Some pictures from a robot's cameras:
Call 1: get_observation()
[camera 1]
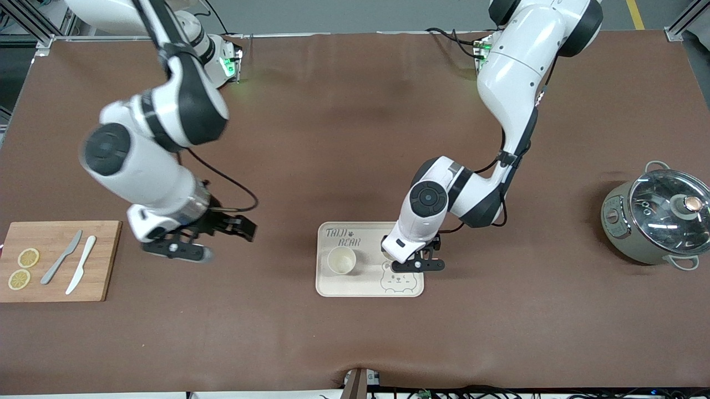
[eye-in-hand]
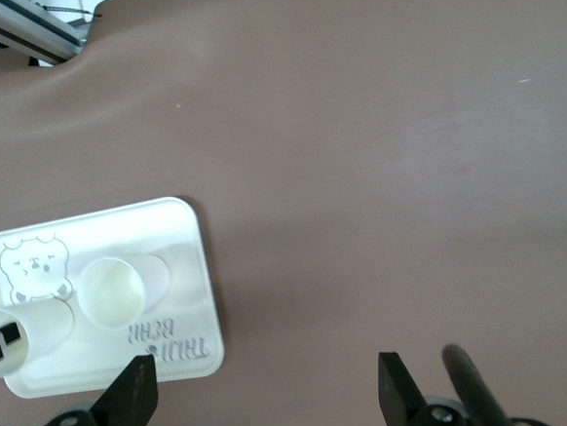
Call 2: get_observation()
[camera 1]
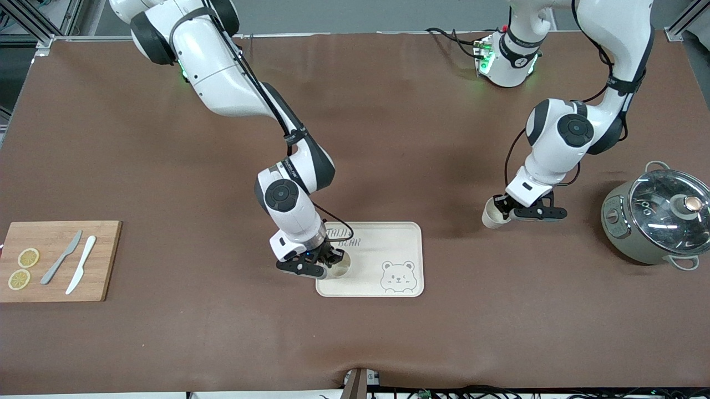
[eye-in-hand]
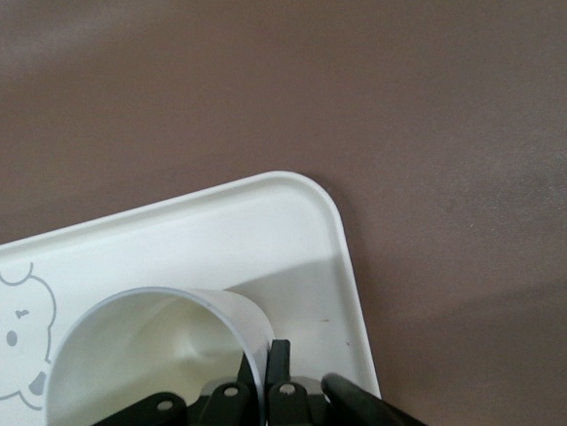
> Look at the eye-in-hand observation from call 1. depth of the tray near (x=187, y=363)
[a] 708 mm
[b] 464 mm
b
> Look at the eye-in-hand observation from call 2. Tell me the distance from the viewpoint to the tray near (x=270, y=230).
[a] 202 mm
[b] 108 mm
a
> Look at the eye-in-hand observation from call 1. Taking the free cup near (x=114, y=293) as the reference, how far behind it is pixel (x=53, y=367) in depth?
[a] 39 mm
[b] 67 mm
b
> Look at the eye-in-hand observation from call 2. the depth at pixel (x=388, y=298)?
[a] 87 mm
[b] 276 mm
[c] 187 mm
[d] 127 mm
c
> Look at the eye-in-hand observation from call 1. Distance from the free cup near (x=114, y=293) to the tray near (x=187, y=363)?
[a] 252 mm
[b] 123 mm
b
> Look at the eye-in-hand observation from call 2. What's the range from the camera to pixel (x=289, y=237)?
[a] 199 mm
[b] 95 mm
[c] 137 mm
a
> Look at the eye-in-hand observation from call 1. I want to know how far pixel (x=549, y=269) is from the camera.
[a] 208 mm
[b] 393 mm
b
